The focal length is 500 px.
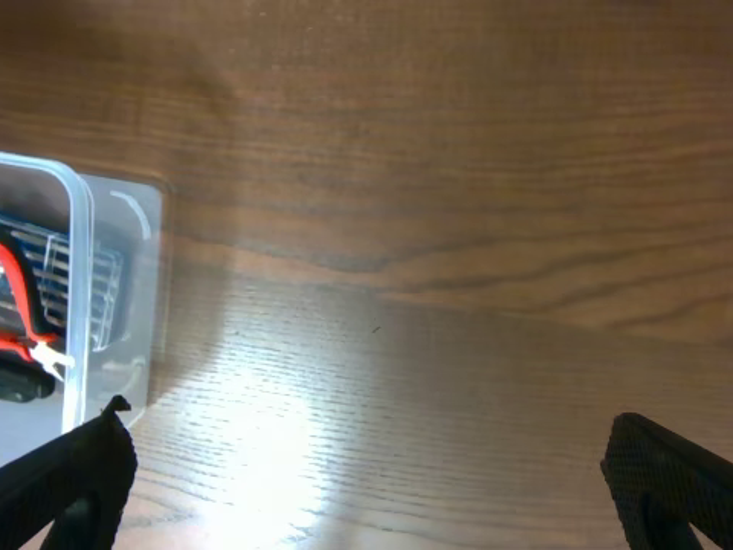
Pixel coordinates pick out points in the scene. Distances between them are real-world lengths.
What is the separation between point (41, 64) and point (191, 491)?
31.1 cm

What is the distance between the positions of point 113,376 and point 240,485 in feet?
0.389

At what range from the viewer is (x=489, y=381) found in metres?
0.321

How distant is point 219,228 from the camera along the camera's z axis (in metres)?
0.326

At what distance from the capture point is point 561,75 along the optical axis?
289mm

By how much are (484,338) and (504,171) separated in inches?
4.12

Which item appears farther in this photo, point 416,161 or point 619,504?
point 416,161

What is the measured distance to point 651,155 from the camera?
0.289 m

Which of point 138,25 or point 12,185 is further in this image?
point 12,185

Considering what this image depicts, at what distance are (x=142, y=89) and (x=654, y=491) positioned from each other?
0.343 meters

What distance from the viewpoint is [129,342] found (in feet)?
1.129

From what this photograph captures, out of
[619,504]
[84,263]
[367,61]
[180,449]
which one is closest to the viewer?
[619,504]

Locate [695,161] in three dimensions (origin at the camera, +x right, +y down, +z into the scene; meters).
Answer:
(0.192, -0.066, 0.287)

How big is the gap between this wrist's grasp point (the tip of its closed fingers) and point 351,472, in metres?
0.267

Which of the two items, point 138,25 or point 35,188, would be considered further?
point 35,188

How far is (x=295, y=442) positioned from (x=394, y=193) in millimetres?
183

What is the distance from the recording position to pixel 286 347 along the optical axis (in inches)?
13.13

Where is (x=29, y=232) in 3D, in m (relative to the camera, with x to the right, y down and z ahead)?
(-0.222, -0.028, 0.323)

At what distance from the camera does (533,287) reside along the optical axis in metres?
0.309

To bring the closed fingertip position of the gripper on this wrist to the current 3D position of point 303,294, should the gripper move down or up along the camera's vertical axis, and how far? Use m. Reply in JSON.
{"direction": "up", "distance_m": 0.022}

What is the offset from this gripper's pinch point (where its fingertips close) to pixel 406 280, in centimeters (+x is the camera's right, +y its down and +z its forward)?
(2.6, -3.1, 22.2)

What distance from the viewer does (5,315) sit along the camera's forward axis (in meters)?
0.336

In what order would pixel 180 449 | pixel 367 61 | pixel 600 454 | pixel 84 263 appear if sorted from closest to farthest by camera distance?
1. pixel 84 263
2. pixel 367 61
3. pixel 600 454
4. pixel 180 449

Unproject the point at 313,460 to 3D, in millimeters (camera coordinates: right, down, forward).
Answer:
(-36, 129, 344)

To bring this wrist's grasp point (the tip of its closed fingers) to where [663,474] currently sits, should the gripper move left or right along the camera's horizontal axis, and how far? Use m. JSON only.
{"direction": "right", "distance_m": 0.046}

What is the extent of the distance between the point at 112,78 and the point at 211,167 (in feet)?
0.285

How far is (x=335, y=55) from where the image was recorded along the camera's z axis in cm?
30.1
